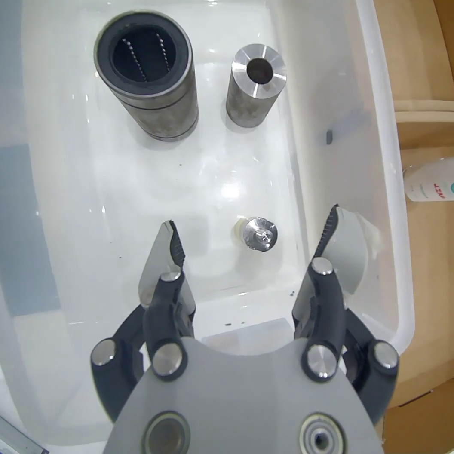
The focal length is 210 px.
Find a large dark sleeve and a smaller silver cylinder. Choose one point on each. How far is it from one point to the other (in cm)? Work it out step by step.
Large dark sleeve: pixel (145, 69), depth ≈ 13.4 cm
Smaller silver cylinder: pixel (255, 85), depth ≈ 13.4 cm
Offset across the image ≈ 7.5 cm
Depth offset = 13.4 - 13.4 = 0.0 cm
Straight-line distance = sqrt(offset across the image^2 + depth offset^2) = sqrt(7.5^2 + 0.0^2) = 7.5 cm
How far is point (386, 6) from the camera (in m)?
0.204
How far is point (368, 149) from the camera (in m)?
0.110
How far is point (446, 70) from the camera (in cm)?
22.1
